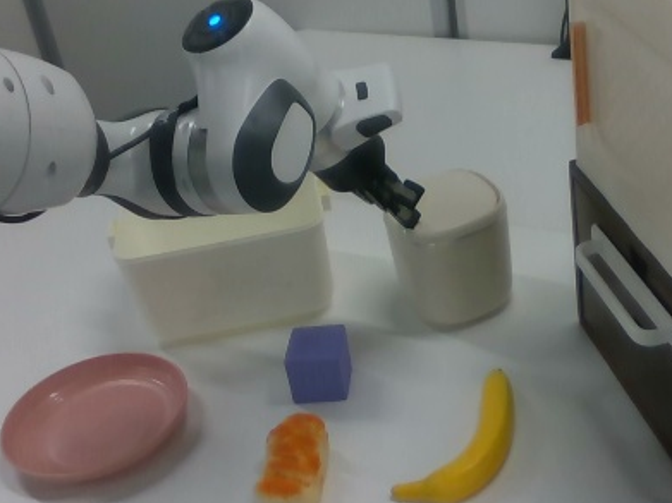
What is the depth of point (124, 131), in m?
0.89
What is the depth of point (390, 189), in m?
1.04
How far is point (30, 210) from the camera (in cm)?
68.4
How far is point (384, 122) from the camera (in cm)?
96.1
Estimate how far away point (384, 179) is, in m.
1.04
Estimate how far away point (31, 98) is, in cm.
64.8
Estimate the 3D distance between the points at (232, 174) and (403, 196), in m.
0.24
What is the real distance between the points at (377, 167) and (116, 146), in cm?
26.0
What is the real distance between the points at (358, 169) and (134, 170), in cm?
21.9
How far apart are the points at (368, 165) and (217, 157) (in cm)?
20.3
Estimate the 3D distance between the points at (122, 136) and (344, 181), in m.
0.22
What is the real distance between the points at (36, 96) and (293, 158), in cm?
26.2
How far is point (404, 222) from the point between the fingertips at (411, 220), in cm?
2.1
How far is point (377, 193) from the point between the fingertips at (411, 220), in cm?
9.6
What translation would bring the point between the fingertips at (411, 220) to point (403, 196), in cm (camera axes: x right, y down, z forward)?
-0.8, -2.0, -10.0
